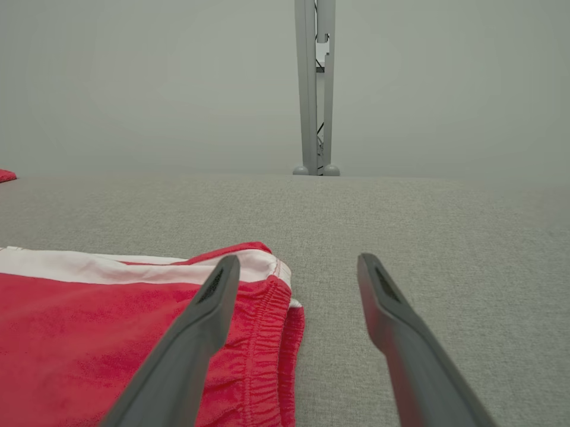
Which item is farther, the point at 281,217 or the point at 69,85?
the point at 69,85

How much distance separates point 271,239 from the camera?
28.5 centimetres

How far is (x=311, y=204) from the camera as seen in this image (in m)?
0.34

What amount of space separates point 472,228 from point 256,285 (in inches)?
9.29

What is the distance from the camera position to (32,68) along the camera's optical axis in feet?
2.14

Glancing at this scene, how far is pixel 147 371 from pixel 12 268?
0.955ft

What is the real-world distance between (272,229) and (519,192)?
11.85 inches

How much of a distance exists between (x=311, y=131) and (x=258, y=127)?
0.12m

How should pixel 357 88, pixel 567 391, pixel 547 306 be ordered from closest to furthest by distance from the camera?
pixel 567 391 → pixel 547 306 → pixel 357 88

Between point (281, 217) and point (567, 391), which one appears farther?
point (281, 217)

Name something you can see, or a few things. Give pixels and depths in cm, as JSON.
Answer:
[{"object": "garment", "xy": [62, 338], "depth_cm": 19.1}]

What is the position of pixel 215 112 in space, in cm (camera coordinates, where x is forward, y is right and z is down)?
(65.8, -15.6, -22.4)

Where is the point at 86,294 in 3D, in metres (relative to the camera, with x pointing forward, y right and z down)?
(0.218, -0.146, 0.060)

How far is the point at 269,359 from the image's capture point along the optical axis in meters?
0.15

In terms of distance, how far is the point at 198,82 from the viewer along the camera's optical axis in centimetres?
62.1

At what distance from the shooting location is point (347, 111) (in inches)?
24.46

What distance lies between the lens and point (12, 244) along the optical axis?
1.033ft

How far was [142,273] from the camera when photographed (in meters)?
0.23
